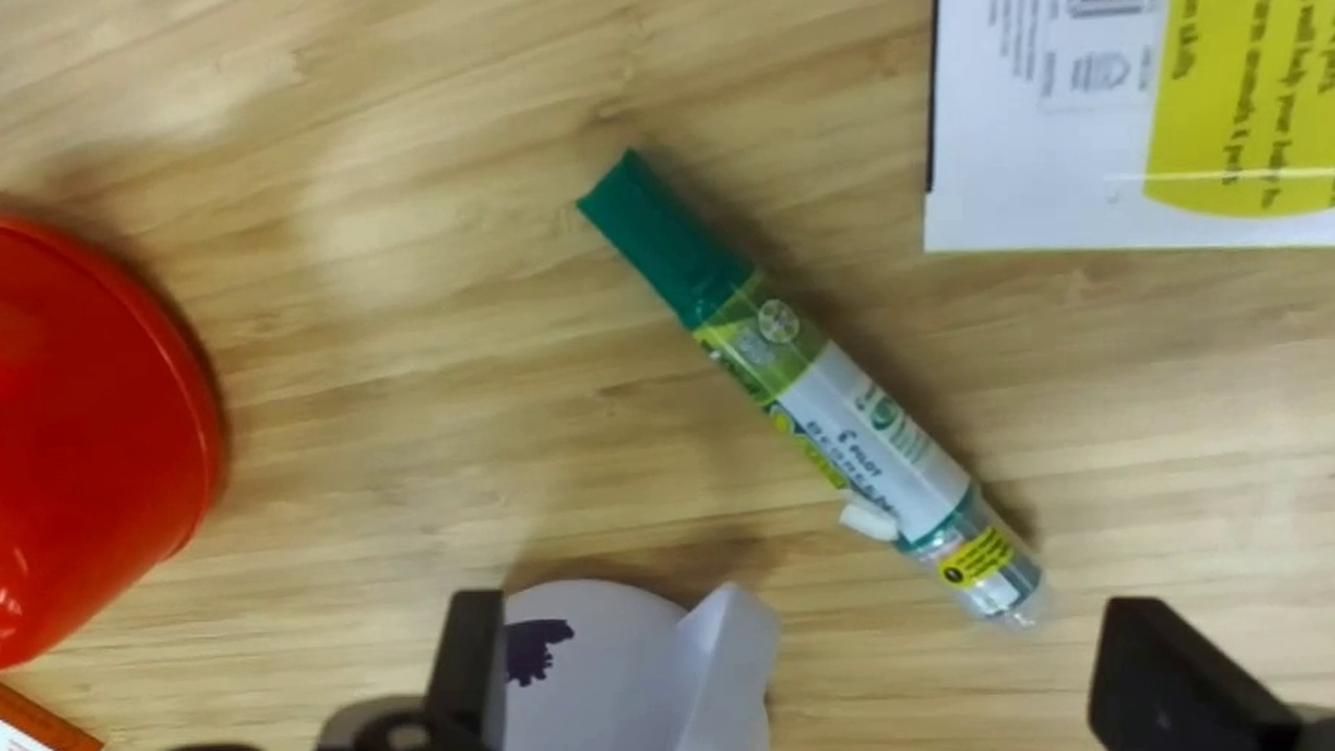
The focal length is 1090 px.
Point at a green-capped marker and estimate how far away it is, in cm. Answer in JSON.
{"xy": [917, 506], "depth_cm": 23.3}
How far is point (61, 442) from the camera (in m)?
0.254
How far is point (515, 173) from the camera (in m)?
0.241
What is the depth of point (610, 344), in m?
0.258
